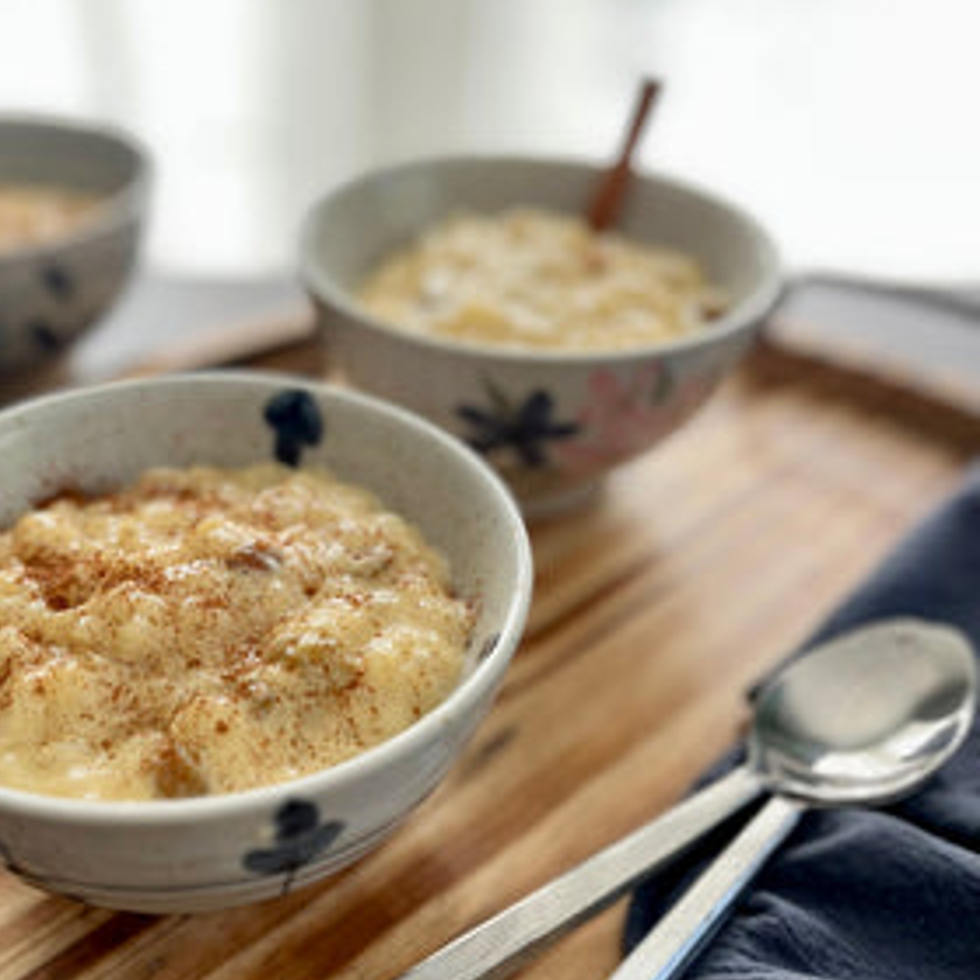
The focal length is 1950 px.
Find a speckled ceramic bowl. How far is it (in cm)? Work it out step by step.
Pixel: (519, 383)
Endpoints: (302, 274), (740, 355)
Size in the image = √((740 - 302)² + (355 - 274)²) = 445 px
True size ≈ 12.0 cm
Depth = focal length · true size / size in the image = 1950 · 12.0 / 445 = 52.6 cm
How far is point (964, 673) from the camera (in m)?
0.477
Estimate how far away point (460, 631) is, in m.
0.426
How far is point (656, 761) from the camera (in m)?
0.474
